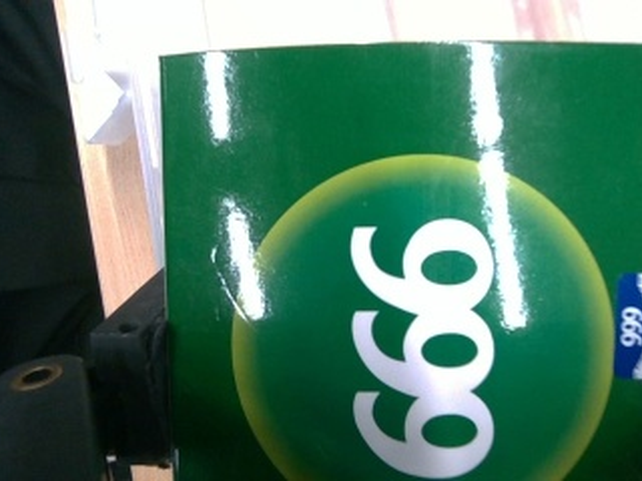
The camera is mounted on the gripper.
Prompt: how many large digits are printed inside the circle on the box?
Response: There are three large digits inside the circle.

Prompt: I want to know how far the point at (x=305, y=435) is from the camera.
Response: 6.8 centimeters

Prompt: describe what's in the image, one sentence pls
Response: A glossy green box printed with a large white 999 inside a yellow-green-edged circle sits close to the camera, with black gripper parts at the lower left and a light wood surface behind.

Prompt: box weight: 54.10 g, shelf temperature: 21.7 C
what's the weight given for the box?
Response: The box weight is given as 54.10 g.

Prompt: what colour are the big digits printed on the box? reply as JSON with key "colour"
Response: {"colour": "white"}

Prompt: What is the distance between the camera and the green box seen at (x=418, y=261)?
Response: 6.4 centimeters

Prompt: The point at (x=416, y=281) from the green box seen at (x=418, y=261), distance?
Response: 0.3 centimeters

